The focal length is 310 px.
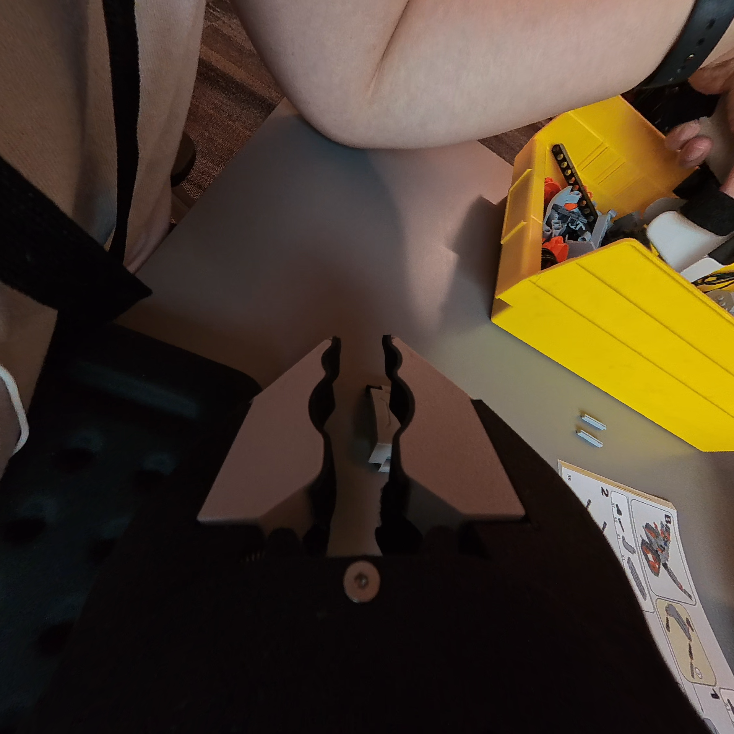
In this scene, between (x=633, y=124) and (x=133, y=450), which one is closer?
(x=133, y=450)

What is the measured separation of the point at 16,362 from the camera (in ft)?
0.279

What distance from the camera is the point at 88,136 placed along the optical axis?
0.087 m

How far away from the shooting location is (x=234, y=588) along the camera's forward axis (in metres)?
0.049

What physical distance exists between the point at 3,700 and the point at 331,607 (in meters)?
0.105

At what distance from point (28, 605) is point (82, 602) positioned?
0.47 inches

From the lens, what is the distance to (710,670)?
0.623 ft

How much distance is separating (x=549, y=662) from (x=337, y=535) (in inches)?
4.55

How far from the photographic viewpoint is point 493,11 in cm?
16.7

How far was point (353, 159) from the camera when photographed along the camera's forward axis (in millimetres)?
252

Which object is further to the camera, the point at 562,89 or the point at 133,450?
the point at 562,89

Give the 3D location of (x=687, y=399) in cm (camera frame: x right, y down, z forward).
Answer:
(25.1, 2.6, 24.1)

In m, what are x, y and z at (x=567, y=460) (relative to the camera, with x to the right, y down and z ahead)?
(0.146, 0.068, 0.224)

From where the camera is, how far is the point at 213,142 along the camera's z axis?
1.118m

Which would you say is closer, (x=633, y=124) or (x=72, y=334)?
(x=72, y=334)

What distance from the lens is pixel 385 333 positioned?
19.9 cm

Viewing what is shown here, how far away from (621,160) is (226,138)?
1323mm
